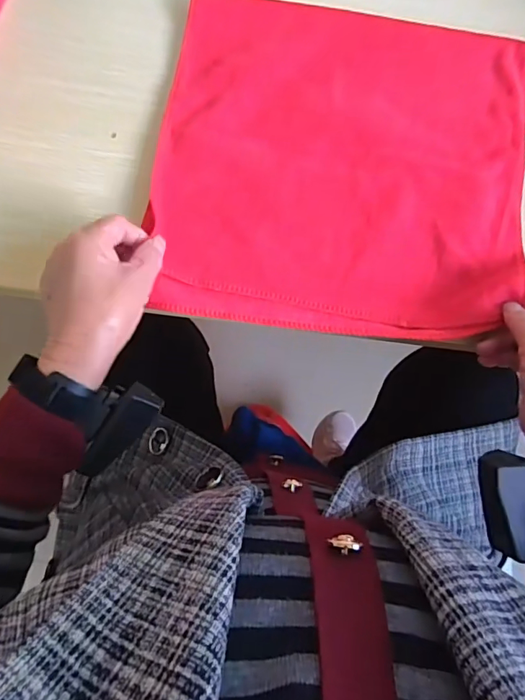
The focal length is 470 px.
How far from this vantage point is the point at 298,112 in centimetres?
43.1

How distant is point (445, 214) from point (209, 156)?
21.6 cm

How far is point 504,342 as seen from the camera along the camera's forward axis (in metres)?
0.38

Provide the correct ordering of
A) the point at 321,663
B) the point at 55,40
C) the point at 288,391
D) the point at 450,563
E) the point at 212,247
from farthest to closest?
the point at 288,391
the point at 55,40
the point at 212,247
the point at 450,563
the point at 321,663

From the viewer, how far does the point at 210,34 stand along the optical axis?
0.44 m

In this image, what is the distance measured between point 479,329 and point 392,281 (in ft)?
0.26

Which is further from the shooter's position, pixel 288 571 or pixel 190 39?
pixel 190 39

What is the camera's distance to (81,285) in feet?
1.04

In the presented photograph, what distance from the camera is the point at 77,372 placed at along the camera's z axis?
30.8 cm

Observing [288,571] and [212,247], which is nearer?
[288,571]

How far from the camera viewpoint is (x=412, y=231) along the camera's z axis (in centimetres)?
41.0

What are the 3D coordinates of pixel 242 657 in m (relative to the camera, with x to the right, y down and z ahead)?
(-0.007, 0.111, 0.177)

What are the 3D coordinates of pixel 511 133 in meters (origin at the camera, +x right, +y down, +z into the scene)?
(0.236, -0.206, 0.438)

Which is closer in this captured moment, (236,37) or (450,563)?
(450,563)

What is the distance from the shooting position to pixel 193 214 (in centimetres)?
40.5

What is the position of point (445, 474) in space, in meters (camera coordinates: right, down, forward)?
(0.185, 0.125, 0.483)

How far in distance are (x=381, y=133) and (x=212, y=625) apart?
1.359ft

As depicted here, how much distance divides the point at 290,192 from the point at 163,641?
35.1 cm

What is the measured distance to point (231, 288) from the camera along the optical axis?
1.299 feet

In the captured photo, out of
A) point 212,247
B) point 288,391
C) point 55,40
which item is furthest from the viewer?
point 288,391

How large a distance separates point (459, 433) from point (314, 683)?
37.8cm

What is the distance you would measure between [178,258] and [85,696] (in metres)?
0.31

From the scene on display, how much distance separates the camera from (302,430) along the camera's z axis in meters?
1.11
